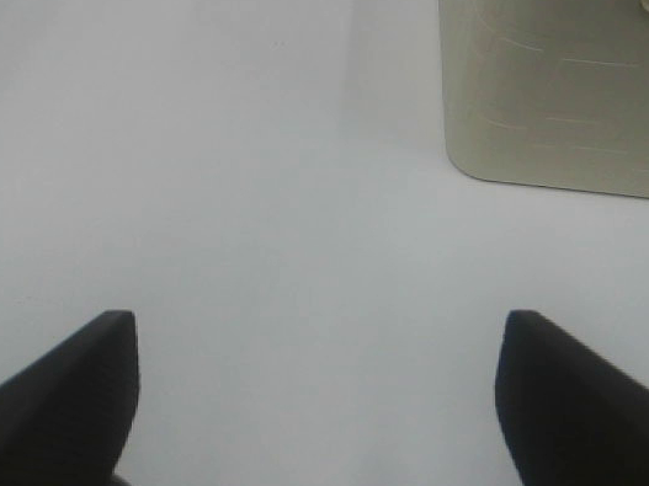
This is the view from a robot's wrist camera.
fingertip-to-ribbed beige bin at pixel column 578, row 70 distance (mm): 322
